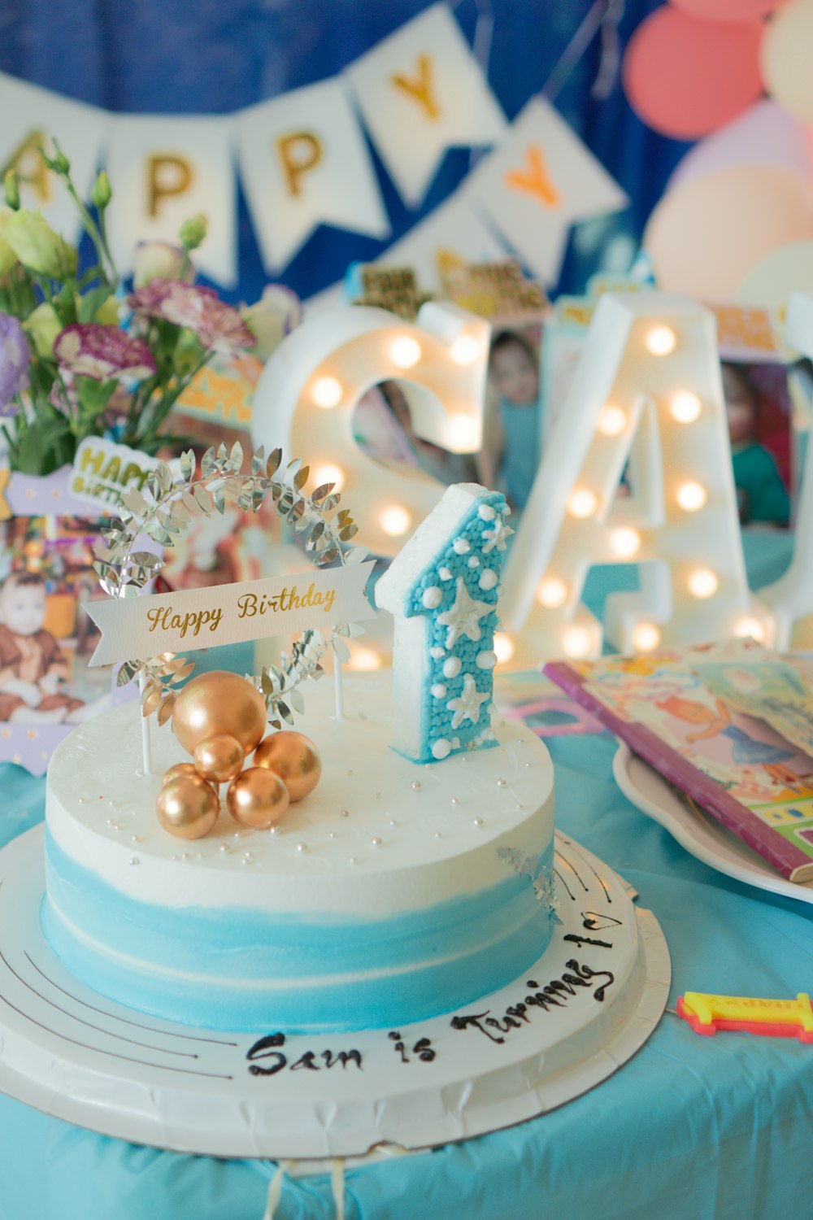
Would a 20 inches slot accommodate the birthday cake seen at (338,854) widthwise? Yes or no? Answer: yes
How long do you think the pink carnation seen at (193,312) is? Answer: approximately 2.9 inches
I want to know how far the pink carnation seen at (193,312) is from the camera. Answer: approximately 41.0 inches
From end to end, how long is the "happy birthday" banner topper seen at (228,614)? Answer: approximately 4.8 inches
